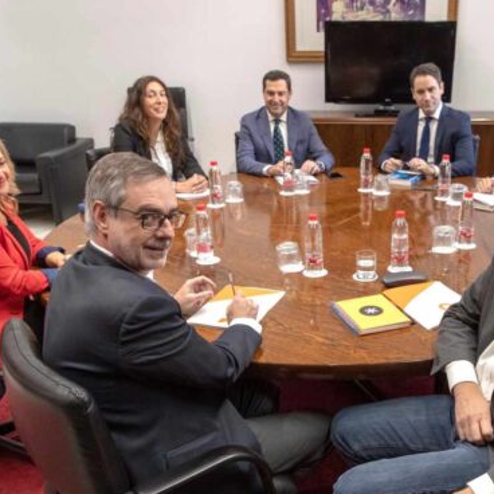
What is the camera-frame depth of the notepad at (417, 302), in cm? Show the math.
Edges: (389, 288), (437, 327)
Physical size parallel to the image plane ≈ 18.0 cm
Size in the image = √((437 - 389)² + (327 - 288)²) = 62 px
Focal length ≈ 600 px
Depth = focal length × physical size / size in the image = 600 × 18.0 / 62 = 174.2 cm
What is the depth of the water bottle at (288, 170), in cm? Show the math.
Edges: (285, 150), (288, 195)
Physical size parallel to the image plane ≈ 22.8 cm
Size in the image = √((288 - 285)² + (195 - 150)²) = 45 px
Depth = focal length × physical size / size in the image = 600 × 22.8 / 45 = 304.0 cm
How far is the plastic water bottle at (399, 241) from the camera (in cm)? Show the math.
Edges: (397, 210), (402, 271)
Physical size parallel to the image plane ≈ 20.8 cm
Size in the image = √((402 - 397)² + (271 - 210)²) = 61 px
Depth = focal length × physical size / size in the image = 600 × 20.8 / 61 = 204.6 cm
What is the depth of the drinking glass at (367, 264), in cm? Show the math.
Edges: (365, 249), (365, 282)
Physical size parallel to the image plane ≈ 10.7 cm
Size in the image = 282 - 249 = 33 px
Depth = focal length × physical size / size in the image = 600 × 10.7 / 33 = 194.5 cm
